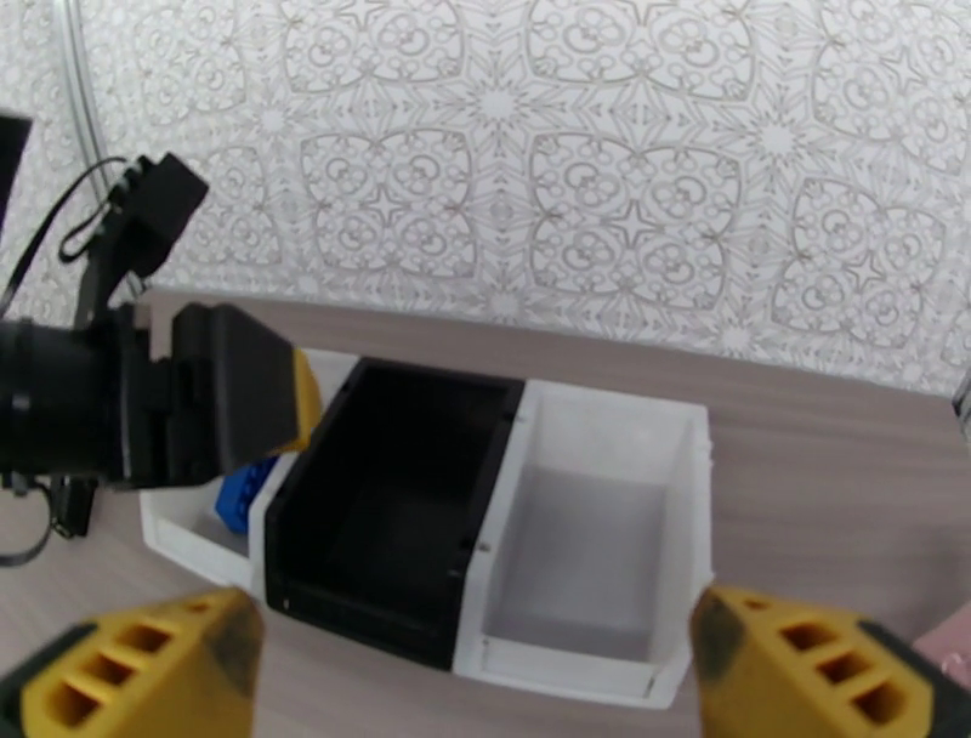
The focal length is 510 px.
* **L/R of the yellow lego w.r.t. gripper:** left
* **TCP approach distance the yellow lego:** 0.114 m
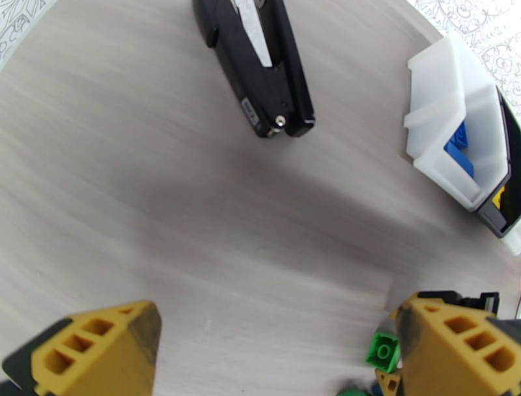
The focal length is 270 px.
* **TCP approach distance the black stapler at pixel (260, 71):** 0.126 m
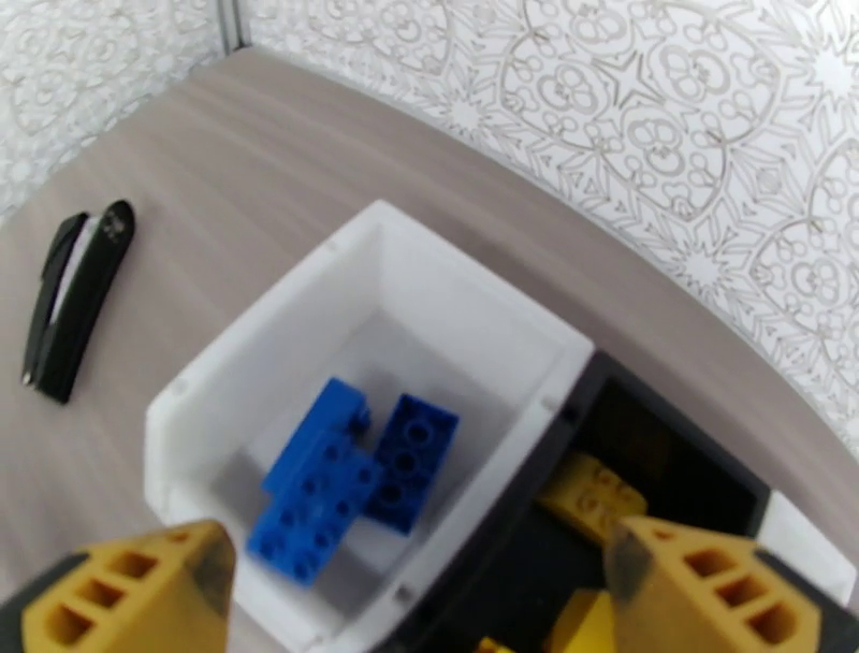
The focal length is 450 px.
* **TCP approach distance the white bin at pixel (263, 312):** 0.102 m
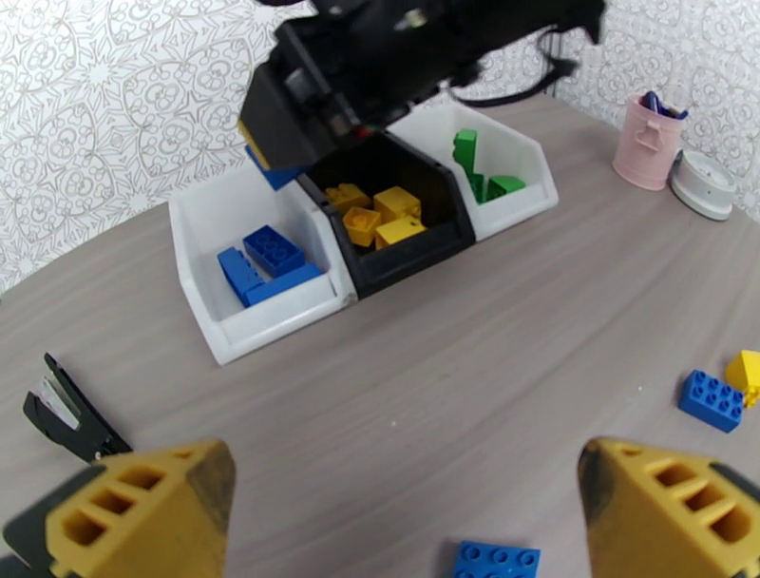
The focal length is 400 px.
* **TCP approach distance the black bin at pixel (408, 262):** 0.237 m
